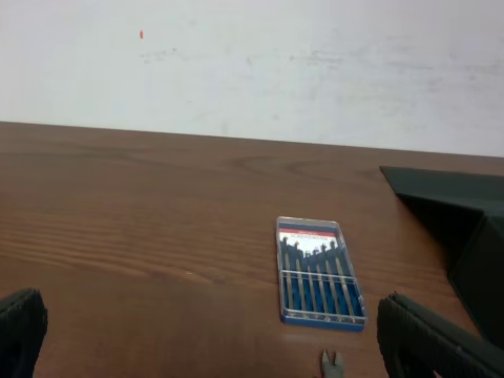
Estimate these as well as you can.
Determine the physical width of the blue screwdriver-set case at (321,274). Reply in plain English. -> The span of the blue screwdriver-set case at (321,274) from edge to edge is 2.8 inches.
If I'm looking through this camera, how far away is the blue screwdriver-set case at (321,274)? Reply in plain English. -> From where the picture was taken, the blue screwdriver-set case at (321,274) is about 12.5 inches away.
